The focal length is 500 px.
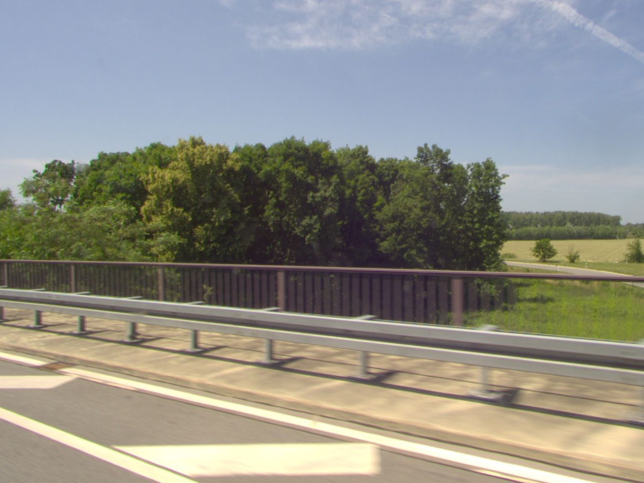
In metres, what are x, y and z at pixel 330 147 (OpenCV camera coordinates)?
(0.84, -7.80, 43.50)

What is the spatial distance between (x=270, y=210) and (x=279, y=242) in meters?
2.23

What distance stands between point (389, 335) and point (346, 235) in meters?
13.5

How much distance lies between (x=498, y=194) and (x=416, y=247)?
1811cm

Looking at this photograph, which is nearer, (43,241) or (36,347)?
(36,347)

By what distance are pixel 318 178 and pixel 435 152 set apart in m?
15.7

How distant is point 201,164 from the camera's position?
113ft

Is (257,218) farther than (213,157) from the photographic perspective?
Yes

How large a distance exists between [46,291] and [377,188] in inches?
1663

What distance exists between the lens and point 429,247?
48.5 meters

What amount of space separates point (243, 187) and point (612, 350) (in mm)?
26773

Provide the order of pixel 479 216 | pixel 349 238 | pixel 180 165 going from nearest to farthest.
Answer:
pixel 180 165, pixel 349 238, pixel 479 216

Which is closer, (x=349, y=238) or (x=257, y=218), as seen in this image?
(x=257, y=218)

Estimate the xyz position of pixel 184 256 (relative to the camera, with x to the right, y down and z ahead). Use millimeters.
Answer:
(-9060, 923, 35235)

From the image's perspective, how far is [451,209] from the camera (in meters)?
55.7

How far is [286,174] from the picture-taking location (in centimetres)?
3557

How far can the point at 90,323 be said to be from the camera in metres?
9.19

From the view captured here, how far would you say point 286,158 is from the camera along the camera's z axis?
38244 mm

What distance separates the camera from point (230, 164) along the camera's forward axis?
117ft

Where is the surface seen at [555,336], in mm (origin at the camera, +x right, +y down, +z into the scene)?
(17148, 6760, 34995)

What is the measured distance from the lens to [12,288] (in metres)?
10.1

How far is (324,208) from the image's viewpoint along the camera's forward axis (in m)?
35.4

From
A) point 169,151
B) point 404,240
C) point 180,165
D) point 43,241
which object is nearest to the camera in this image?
point 43,241
